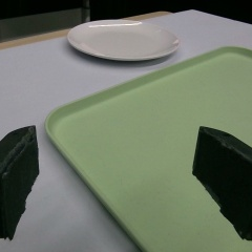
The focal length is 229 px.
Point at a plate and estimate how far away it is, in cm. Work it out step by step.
Pixel: (123, 39)
Edges: (67, 36), (178, 44)
Size in the image = sqrt((178 - 67)**2 + (44 - 36)**2) = 111 px
Real size ~ 20.1 cm
Depth = focal length * real size / size in the image = 229 * 20.1 / 111 = 41.5 cm
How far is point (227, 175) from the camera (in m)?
0.082
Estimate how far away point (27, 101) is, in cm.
29.0
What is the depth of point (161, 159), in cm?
21.4
